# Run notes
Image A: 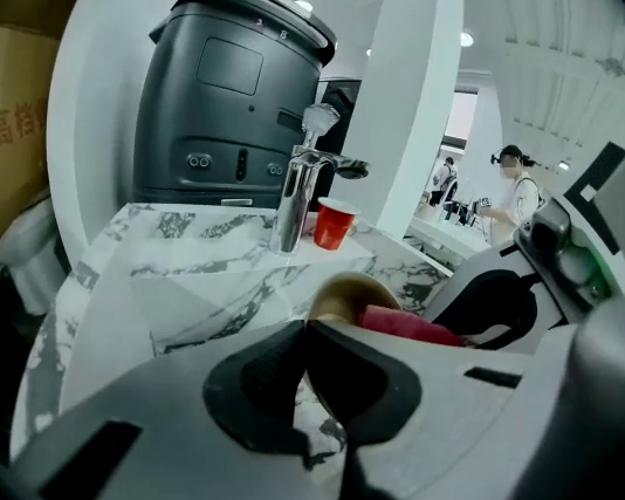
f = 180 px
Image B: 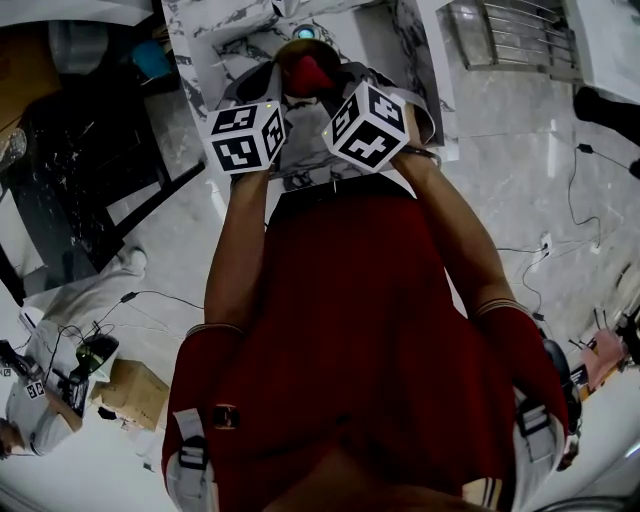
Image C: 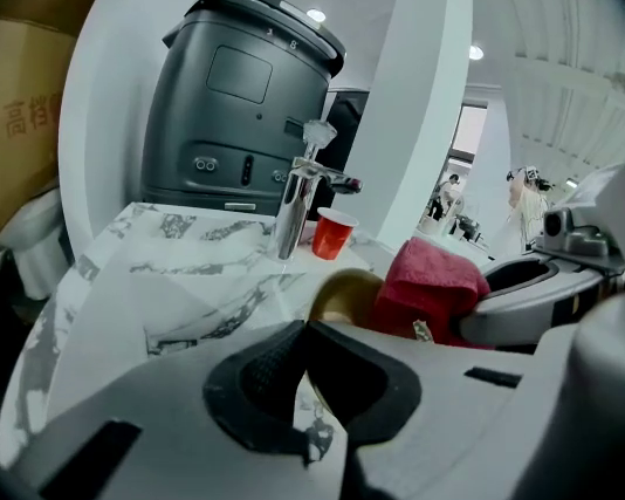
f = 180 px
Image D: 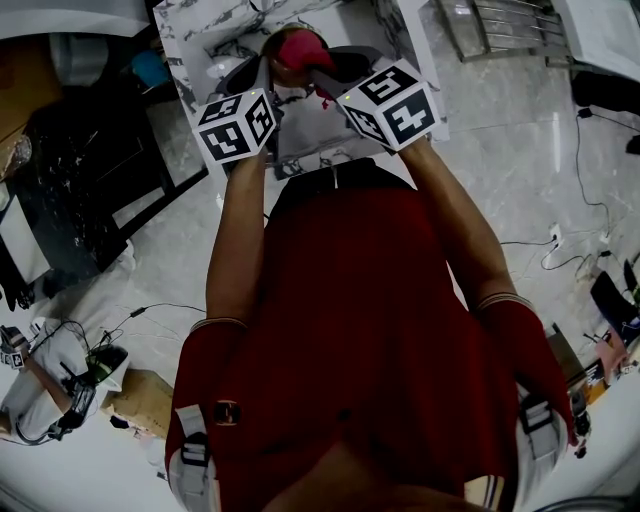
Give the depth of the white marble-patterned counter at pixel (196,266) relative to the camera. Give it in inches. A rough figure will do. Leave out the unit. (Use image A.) 7
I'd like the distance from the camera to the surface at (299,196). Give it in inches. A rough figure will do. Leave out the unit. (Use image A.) 9
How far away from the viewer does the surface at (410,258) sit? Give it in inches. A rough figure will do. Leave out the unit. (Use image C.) 4
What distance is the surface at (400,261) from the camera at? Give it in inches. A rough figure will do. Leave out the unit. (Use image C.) 4
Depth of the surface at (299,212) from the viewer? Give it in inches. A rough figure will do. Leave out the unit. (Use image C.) 9
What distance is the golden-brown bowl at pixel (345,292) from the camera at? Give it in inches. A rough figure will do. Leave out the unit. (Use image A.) 6
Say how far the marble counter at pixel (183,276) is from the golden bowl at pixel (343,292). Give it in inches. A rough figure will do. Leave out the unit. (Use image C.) 7
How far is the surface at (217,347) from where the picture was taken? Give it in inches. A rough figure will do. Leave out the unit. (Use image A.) 3
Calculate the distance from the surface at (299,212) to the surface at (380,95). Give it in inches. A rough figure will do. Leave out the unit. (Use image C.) 21
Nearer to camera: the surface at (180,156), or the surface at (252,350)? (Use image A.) surface at (252,350)
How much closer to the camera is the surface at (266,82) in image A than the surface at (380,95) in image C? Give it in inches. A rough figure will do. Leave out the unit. 3
